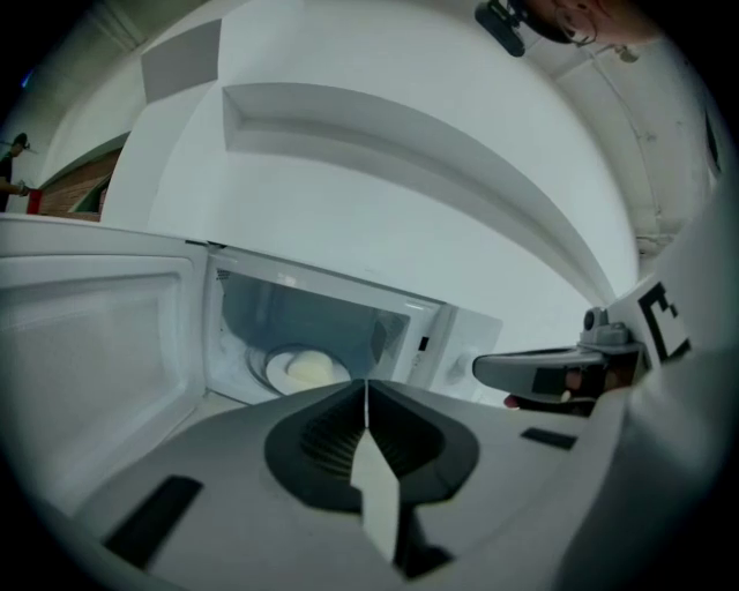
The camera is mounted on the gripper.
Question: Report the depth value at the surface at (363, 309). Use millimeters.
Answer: 470 millimeters, roughly.

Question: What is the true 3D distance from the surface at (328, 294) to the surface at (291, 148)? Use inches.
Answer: Estimated: 20.9 inches.

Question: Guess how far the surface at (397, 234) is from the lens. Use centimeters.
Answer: Depth: 50.0 centimeters.

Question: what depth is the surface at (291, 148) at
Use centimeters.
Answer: It's about 41.8 centimeters away.

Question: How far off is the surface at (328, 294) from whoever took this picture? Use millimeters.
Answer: Its depth is about 211 millimeters.

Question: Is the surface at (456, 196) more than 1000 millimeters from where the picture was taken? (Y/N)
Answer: N

